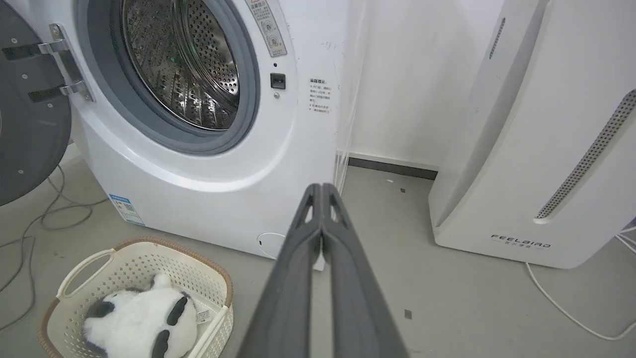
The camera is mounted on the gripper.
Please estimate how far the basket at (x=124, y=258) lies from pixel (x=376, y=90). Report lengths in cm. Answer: about 84.1 cm
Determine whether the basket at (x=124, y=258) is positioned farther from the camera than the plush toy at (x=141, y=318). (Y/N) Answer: Y
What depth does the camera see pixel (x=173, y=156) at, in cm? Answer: about 52.3 cm
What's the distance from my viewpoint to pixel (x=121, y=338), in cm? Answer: about 39.7 cm
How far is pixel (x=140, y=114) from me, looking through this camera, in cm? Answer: about 50.0 cm
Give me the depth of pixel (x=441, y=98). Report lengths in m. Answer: about 0.791 m
